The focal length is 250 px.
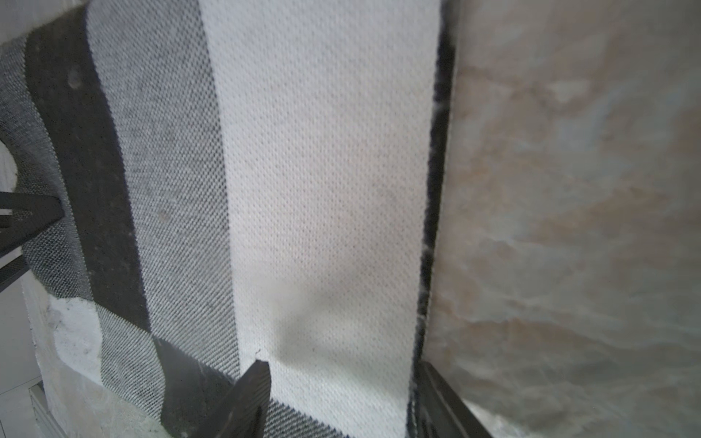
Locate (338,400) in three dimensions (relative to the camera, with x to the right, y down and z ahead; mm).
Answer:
(-2, 72, 107)

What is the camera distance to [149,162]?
11.3 cm

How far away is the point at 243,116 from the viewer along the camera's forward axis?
0.291ft

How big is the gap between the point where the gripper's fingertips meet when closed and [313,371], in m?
0.02

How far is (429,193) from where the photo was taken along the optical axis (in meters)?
0.08

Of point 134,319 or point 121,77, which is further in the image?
point 134,319

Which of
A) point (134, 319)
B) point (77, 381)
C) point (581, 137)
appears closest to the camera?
point (581, 137)

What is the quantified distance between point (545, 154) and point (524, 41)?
29 millimetres

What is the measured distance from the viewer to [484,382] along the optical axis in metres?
0.09

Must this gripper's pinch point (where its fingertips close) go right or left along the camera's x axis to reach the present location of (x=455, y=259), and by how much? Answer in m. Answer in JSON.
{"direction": "right", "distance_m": 0.039}

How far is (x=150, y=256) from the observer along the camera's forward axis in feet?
0.42

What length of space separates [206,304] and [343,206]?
0.291 ft

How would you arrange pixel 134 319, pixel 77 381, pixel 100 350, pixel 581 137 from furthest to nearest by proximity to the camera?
pixel 77 381 → pixel 100 350 → pixel 134 319 → pixel 581 137

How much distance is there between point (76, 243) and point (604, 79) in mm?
263

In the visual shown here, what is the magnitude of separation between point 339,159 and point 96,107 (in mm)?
123

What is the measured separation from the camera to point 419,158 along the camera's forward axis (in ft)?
0.25

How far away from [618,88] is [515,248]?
1.75 inches

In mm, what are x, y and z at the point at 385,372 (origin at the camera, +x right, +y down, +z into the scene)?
(17, 55, 98)

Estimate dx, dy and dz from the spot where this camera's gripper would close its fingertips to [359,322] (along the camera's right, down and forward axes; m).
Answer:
(0.006, -0.014, 0.003)

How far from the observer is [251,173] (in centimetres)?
9.4

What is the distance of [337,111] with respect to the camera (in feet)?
0.26

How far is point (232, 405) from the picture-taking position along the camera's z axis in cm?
6.7

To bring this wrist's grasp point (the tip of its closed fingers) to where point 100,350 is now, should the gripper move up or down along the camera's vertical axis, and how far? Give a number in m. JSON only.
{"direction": "down", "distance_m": 0.039}

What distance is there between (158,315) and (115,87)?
110 millimetres

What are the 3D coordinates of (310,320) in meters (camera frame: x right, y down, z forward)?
(-0.014, 0.038, 0.106)

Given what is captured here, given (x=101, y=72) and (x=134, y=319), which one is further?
(x=134, y=319)

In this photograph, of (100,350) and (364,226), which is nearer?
(364,226)
